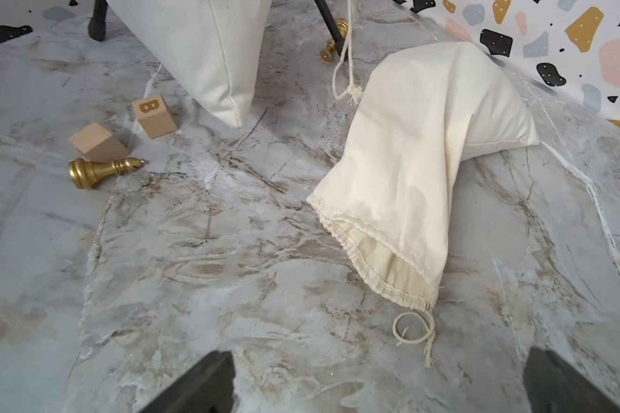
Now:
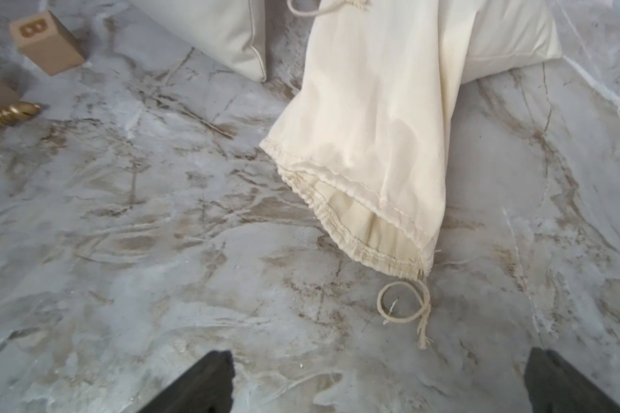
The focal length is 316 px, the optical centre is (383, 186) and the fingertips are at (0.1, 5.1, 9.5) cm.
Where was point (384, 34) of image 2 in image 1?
[405, 125]
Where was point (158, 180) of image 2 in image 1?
[227, 222]
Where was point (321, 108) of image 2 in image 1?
[357, 175]
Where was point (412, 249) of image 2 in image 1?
[421, 285]
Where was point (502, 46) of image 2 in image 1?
[492, 136]
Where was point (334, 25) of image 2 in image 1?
[369, 116]
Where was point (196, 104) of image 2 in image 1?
[257, 165]
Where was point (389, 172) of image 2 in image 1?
[406, 224]
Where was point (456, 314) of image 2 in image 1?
[455, 341]
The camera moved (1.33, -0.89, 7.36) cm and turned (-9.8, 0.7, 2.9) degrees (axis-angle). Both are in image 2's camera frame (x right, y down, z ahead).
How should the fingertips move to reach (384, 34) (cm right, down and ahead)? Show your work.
Same point in image 1: (405, 125)
Lens distortion: small, but non-square pixels can throw off triangulation
Depth ~ 21.1 cm
Right of the camera ~ 0.1 cm
Down from the camera ~ -9.4 cm
Offset = (right, down, depth) - fingertips = (0.1, -9.4, 21.1) - (0.1, 5.1, 9.5) = (0.0, -14.5, 11.6) cm
Between the fingers? no
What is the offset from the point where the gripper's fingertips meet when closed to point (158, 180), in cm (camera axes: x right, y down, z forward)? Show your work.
Same point in image 1: (227, 222)
Lens distortion: small
Corrected for the turn = (227, 222) rotated by (9.8, -0.7, -2.9) degrees = (224, 176)
Parallax in x = 224 - 158 = 66 px
Pixels from centre = 224 - 383 = -159 px
Depth = (focal length * move right - pixels from centre * move ahead) / parallax = (316 * 1.33 - (-159) * 7.36) / 66 = (420.28 - (-1170.24)) / 66 = 1590.52 / 66 = 24.1 cm
Right of the camera = (x - centre x) * depth / focal length = (158 - 383) * 24.1 / 316 = -17.2 cm
Down from the camera = (y - centre y) * depth / focal length = (180 - 186) * 24.1 / 316 = -0.5 cm
Offset = (right, down, depth) - fingertips = (-17.2, -0.5, 24.1) - (0.1, 5.1, 9.5) = (-17.3, -5.6, 14.6) cm
Between the fingers? no
